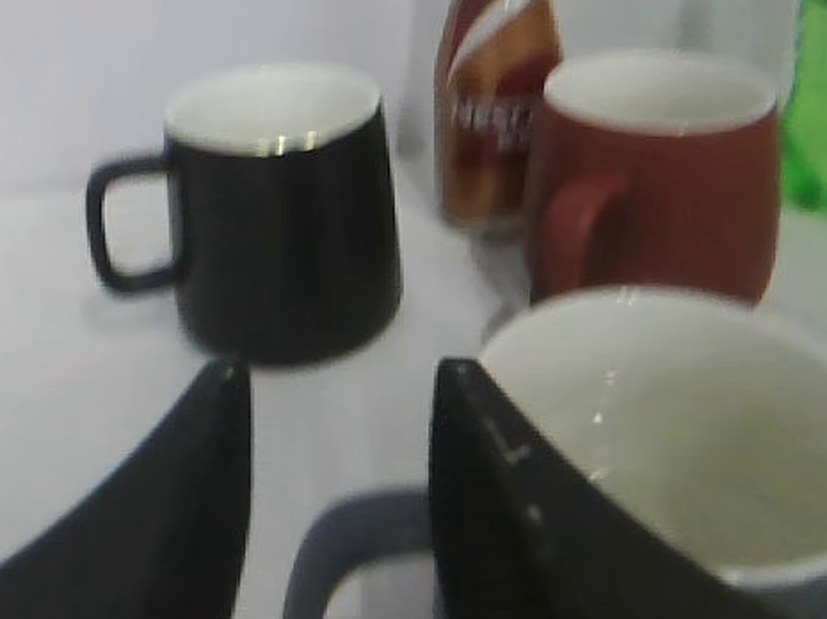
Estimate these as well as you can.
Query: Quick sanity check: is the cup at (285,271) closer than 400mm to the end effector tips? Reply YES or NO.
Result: YES
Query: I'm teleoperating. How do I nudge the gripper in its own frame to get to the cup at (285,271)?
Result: 15mm to the left / 58mm down / 168mm forward
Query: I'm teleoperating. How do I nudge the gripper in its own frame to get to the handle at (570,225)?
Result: 75mm to the right / 34mm down / 154mm forward
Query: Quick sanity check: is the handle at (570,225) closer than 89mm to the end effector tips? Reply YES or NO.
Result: NO
